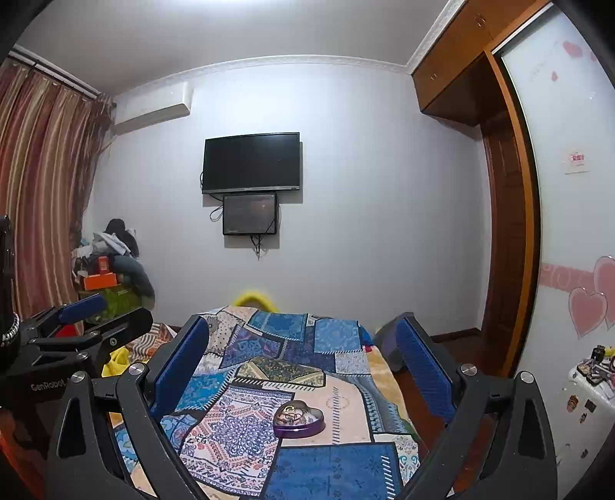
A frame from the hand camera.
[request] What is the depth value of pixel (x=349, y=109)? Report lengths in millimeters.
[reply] Depth: 1603 millimeters.
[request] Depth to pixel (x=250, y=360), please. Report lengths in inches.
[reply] About 25.2 inches.
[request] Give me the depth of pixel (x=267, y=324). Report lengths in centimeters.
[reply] It's roughly 103.8 centimeters from the lens.
